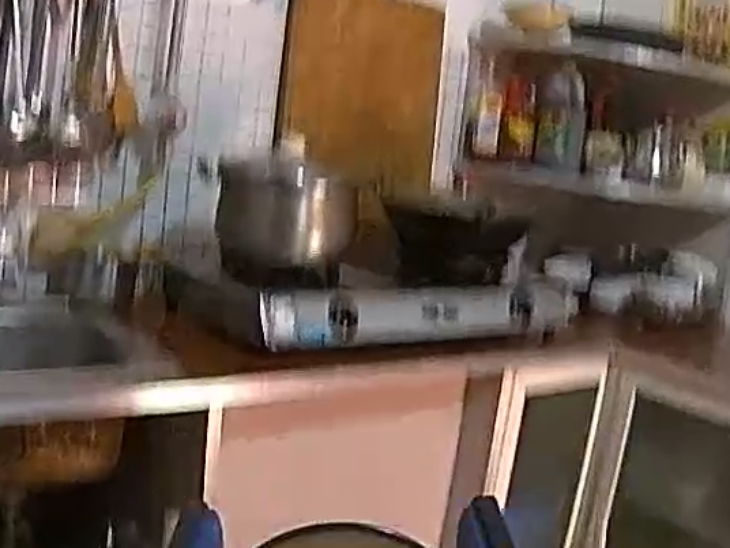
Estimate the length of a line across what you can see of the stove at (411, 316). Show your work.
True span: about 74.3 cm
Opposite edges: (167, 295), (556, 329)
Span in the image = sqrt((556 - 167)^2 + (329 - 295)^2) = 390 px
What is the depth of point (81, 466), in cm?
111.0
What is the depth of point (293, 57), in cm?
169.6
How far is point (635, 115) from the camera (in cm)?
204.4
